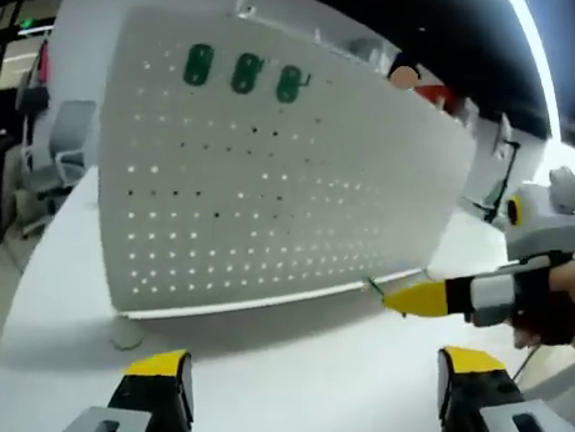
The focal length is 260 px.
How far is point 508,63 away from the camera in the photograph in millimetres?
2235

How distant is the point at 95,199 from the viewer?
596mm

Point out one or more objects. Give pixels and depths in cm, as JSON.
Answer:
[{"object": "white pegboard", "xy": [271, 161], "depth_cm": 30.9}, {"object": "white table", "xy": [283, 411], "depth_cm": 23.6}]

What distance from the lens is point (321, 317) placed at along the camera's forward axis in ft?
1.325

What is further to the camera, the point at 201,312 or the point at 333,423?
the point at 201,312

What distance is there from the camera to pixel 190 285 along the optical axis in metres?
0.328

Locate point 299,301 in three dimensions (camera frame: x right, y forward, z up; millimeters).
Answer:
(20, 430, -143)

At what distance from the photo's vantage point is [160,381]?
75 millimetres

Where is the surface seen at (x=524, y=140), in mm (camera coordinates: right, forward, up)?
(4459, 3402, 1550)

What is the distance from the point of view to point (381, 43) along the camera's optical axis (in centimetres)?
241.4

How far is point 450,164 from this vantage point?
1.626ft

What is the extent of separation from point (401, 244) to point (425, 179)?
0.483ft

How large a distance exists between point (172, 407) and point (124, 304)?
0.968 feet

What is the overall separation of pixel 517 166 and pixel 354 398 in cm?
546.8

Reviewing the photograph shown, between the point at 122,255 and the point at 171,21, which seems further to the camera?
the point at 122,255

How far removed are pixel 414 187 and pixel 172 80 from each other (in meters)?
0.437

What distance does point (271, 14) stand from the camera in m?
2.251

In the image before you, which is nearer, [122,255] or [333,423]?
[333,423]
